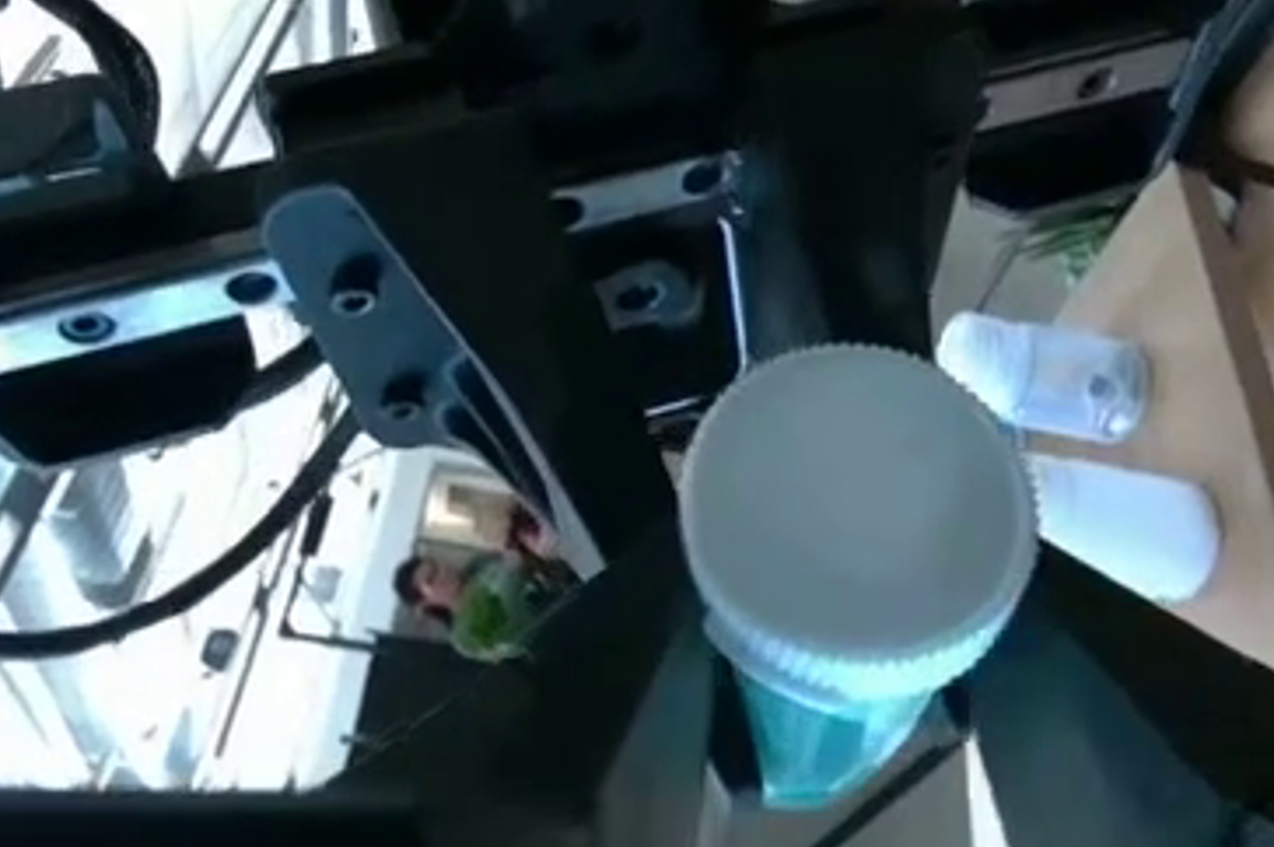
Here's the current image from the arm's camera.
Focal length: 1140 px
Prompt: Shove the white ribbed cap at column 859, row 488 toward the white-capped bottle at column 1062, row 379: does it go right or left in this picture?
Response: right

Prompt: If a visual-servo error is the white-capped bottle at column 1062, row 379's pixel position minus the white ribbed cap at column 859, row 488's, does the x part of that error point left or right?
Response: right

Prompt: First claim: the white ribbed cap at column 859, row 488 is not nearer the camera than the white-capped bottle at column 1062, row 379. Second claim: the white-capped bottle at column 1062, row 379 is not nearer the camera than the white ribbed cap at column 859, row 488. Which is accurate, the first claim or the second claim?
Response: the second claim

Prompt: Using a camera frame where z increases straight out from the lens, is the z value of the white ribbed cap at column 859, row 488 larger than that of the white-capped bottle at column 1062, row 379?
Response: no

